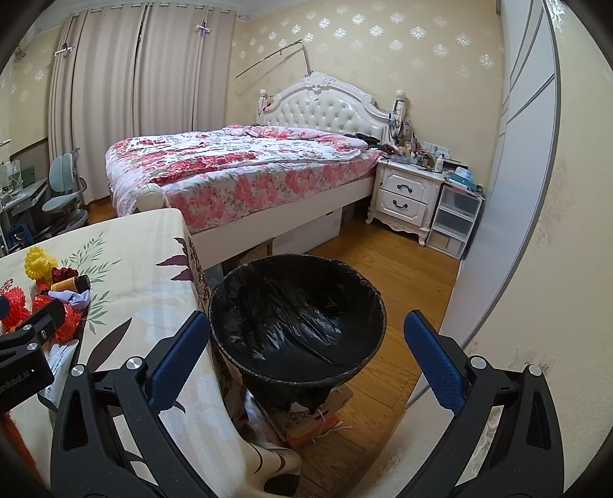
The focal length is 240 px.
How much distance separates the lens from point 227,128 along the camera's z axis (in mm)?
2208

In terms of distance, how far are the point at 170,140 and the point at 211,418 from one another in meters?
2.306

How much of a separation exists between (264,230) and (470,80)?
2.108m

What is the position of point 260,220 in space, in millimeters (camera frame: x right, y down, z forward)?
(-211, -119, 1051)

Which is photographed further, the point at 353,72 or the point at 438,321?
the point at 353,72

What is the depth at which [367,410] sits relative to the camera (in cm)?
67.2

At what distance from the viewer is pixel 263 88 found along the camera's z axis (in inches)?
105.02

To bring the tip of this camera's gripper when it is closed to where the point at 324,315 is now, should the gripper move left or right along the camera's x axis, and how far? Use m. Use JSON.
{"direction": "right", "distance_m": 0.034}

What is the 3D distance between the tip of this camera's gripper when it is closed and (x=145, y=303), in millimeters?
222

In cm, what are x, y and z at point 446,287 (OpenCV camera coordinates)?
(88.5, 25.3, 130.8)

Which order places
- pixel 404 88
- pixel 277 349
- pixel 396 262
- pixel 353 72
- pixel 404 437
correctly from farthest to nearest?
pixel 353 72 → pixel 404 88 → pixel 396 262 → pixel 404 437 → pixel 277 349

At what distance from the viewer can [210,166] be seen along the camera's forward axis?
0.825 m

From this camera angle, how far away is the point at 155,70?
1.813 meters

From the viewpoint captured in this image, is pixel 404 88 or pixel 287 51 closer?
pixel 404 88

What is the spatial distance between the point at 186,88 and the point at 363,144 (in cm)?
247.6

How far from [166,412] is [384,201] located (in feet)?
6.219

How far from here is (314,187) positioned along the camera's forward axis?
1254 mm

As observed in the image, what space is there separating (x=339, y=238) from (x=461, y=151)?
1343mm

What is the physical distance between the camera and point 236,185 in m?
0.860

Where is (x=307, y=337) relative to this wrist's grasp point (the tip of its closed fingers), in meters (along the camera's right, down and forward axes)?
(-0.002, 0.129, 0.284)

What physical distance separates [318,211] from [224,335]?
1146mm

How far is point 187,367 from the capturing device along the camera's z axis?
0.077 meters

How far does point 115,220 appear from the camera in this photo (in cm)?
39.5

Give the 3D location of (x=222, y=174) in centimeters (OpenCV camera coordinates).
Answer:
(-31.7, -27.1, 81.4)

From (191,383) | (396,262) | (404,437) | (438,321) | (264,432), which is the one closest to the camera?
(191,383)

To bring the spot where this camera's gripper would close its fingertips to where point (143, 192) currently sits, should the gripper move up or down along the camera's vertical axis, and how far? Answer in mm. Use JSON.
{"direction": "up", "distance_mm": 196}

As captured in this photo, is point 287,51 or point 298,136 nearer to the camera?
point 298,136
